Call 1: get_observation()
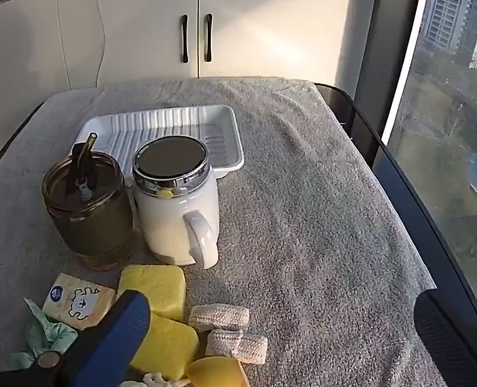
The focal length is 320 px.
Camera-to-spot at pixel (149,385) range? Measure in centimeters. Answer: Along the camera's viewing axis, the spot at pixel (149,385) is 21.6 cm out.
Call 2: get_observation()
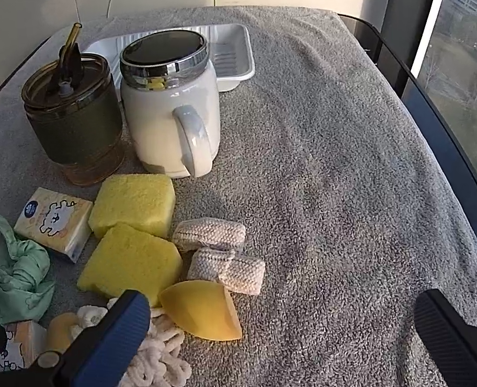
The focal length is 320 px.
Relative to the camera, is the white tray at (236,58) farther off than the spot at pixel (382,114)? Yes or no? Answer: Yes.
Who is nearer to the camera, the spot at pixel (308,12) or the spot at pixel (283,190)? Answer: Checking the spot at pixel (308,12) against the spot at pixel (283,190), the one with less depth is the spot at pixel (283,190).
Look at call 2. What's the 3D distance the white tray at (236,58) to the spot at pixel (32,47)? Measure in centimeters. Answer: The actual distance between the white tray at (236,58) and the spot at pixel (32,47) is close to 74.0 cm.
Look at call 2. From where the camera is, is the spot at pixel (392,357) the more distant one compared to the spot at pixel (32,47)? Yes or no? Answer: No.
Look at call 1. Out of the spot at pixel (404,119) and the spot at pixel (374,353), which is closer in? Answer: In the comparison between the spot at pixel (404,119) and the spot at pixel (374,353), the closer to the camera is the spot at pixel (374,353).
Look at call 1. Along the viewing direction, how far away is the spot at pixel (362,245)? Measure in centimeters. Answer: From the lens, the spot at pixel (362,245) is about 36.2 cm away.
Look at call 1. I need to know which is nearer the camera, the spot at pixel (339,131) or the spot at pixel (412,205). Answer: Of the spot at pixel (339,131) and the spot at pixel (412,205), the shallower in depth is the spot at pixel (412,205).
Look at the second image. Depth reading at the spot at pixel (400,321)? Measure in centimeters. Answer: The range from the camera to the spot at pixel (400,321) is 20.5 cm.
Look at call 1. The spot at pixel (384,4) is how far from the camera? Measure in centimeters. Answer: The estimated depth of the spot at pixel (384,4) from the camera is 63.0 cm.
